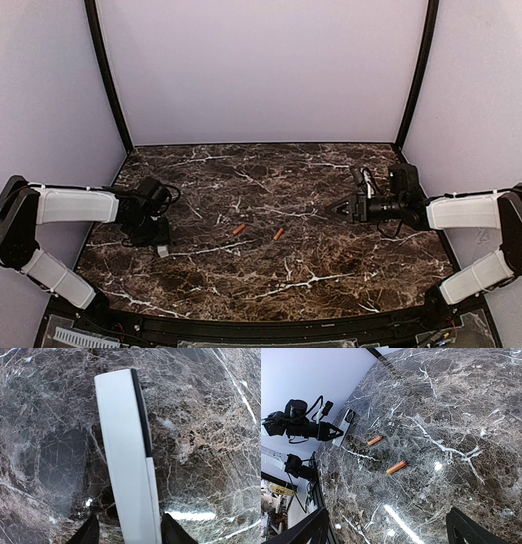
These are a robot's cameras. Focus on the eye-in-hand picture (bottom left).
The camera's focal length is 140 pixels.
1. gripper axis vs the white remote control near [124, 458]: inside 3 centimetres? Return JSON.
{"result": false}
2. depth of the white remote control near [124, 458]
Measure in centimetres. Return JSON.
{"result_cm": 7.2}
